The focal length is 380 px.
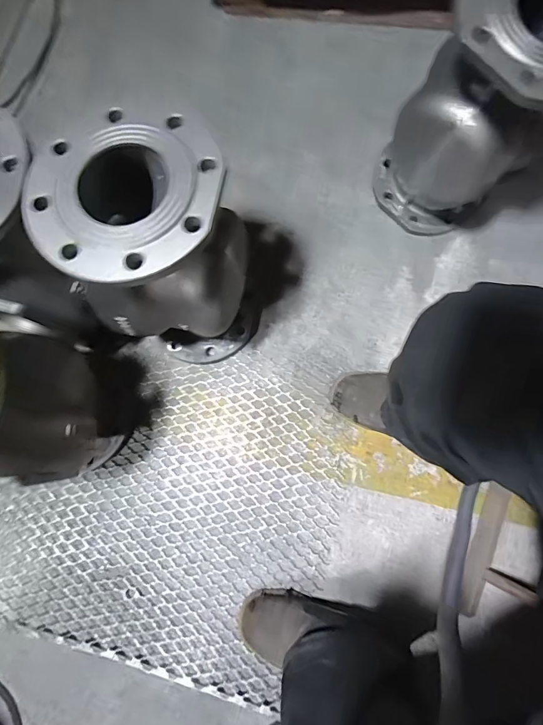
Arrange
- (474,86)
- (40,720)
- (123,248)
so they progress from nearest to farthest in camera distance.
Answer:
(123,248) → (474,86) → (40,720)

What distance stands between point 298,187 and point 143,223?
0.512 metres

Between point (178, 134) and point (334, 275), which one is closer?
point (178, 134)

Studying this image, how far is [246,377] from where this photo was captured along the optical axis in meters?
0.722

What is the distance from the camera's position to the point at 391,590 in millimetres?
646

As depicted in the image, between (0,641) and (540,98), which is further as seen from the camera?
(0,641)

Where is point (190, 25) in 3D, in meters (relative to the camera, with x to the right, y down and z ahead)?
(-0.180, -0.750, 0.853)

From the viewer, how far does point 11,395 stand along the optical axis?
459mm

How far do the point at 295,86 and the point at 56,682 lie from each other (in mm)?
1247

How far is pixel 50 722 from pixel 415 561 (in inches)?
25.78

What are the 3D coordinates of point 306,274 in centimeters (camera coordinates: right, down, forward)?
(7.1, -17.5, 76.5)

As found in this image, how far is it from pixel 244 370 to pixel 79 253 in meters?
0.389

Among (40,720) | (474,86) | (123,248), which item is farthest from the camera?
(40,720)

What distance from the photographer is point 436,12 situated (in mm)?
854

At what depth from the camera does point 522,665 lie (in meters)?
0.533

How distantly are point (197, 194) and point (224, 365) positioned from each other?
1.244 feet

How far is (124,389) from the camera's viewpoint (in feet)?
2.455

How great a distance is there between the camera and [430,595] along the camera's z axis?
63.9cm

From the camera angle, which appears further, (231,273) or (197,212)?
(231,273)

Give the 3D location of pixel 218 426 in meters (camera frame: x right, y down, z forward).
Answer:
(-0.097, 0.117, 0.706)

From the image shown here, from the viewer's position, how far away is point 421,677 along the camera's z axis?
1.640 feet

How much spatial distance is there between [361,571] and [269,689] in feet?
0.766

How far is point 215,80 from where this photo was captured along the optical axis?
0.834m
